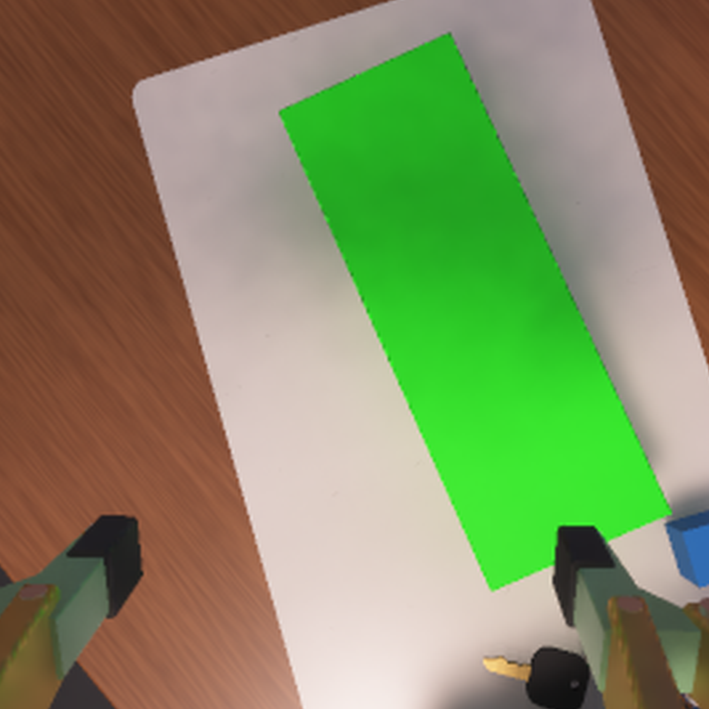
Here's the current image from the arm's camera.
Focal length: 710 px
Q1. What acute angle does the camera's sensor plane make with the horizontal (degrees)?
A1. 8

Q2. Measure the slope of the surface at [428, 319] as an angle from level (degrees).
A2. 0

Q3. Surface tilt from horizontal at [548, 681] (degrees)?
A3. 0

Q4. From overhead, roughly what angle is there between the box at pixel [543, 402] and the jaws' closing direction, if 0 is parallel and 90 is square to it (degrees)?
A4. 65

